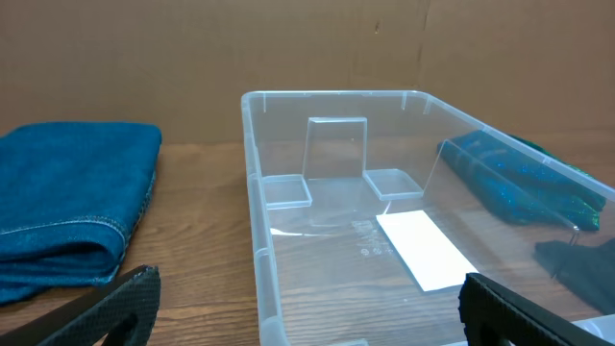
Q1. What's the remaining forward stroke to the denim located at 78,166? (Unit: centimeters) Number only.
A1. 27.7

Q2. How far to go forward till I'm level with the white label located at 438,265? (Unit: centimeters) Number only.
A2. 19.1

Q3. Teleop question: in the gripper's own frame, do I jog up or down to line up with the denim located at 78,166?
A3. down

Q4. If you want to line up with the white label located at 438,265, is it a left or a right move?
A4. right

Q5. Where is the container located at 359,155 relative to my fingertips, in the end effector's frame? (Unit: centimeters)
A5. 7.8 to the right / 11.6 down / 37.9 forward

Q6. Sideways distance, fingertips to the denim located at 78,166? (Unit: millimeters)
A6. 287 to the left

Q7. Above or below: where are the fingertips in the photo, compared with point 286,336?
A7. above

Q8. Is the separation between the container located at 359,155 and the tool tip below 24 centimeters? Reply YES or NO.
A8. NO

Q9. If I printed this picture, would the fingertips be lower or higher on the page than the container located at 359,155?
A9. lower

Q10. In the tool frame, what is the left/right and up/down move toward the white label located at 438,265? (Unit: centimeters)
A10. 14.2 to the right / 16.8 down

